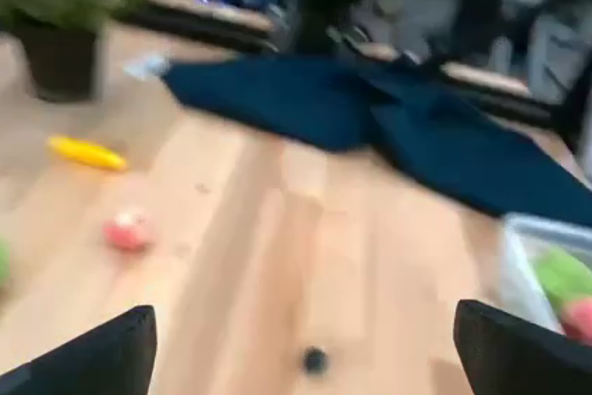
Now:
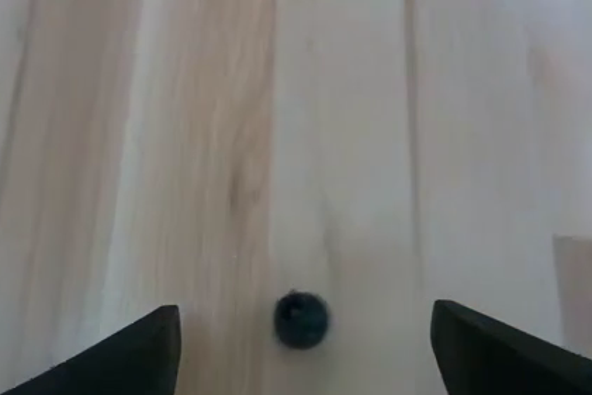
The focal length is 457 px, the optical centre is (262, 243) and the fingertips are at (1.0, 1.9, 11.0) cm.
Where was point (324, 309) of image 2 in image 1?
[327, 359]
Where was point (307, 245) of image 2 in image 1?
[320, 338]
